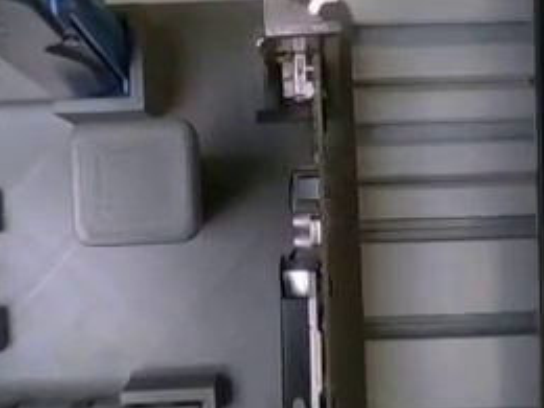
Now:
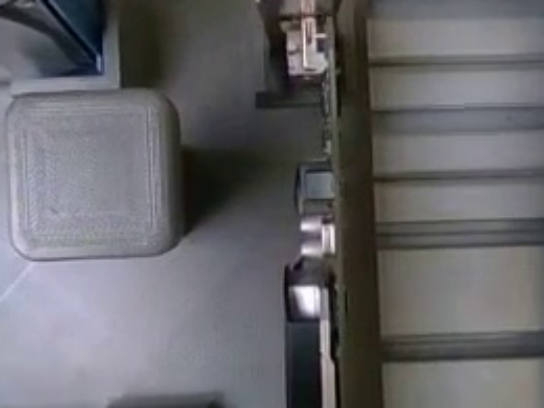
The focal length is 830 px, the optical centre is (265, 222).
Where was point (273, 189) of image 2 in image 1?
[271, 191]
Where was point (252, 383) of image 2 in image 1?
[253, 356]
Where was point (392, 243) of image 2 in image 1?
[373, 237]
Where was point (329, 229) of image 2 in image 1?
[316, 224]
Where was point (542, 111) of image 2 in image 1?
[502, 124]
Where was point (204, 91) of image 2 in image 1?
[213, 108]
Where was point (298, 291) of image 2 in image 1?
[291, 275]
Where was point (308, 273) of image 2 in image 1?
[300, 260]
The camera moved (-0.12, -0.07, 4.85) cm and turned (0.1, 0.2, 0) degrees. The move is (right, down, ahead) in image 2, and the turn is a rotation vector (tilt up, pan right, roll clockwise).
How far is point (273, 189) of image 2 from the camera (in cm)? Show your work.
Same point in image 1: (271, 191)
Lens distortion: small
With the camera's turn undone = (271, 191) rotated by (-0.1, -0.2, 0) degrees = (268, 192)
Shift in x = 268 - 273 = -5 px, too small to triangulate
Depth ≈ 27.9 cm
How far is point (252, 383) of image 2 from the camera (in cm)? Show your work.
Same point in image 1: (253, 356)
Lens distortion: small
With the camera's turn undone = (253, 356) rotated by (-0.1, -0.2, 0) degrees = (250, 357)
Shift in y = 357 - 383 = -26 px
Pixels from centre = 357 - 222 = 135 px
Depth = (focal length * move down - pixels from centre * move ahead) / shift = (830 * (-0.07) - 135 * 4.85) / (-26) = (-58.1 - 654.75) / (-26) = -712.85 / (-26) = 27.4 cm
